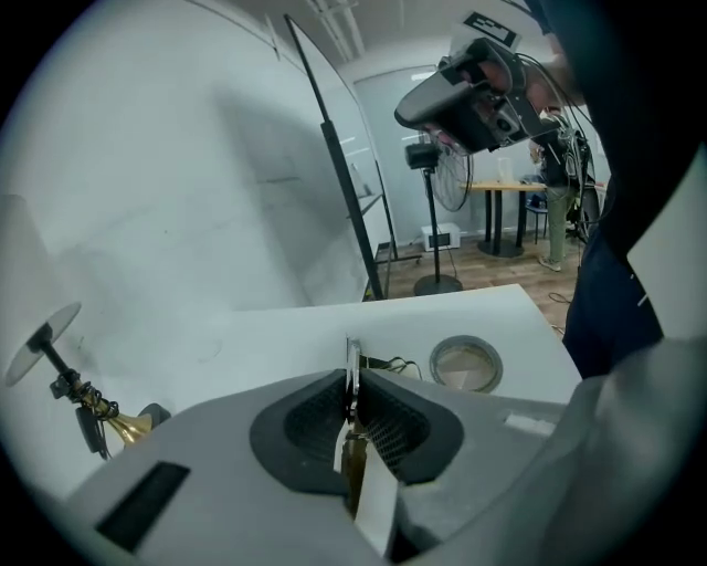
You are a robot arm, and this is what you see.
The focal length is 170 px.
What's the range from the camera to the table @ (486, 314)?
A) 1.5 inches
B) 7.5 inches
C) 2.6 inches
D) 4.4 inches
B
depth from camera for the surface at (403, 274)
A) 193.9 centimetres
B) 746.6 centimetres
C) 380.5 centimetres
A
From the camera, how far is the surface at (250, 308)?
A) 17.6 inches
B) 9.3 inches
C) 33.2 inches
A
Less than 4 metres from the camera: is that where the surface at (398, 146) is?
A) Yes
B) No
A
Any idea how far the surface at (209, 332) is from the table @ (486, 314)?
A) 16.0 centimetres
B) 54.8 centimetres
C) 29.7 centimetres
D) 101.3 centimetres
B
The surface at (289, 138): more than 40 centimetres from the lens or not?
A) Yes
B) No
A
